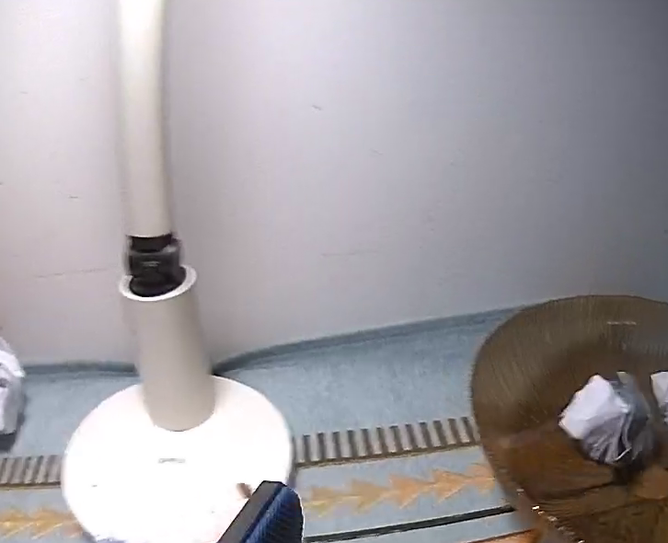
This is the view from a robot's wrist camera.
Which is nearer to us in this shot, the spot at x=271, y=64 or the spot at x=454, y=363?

spot at x=271, y=64

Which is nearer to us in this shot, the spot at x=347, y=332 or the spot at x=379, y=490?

spot at x=379, y=490

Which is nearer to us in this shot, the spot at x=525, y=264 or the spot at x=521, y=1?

spot at x=521, y=1

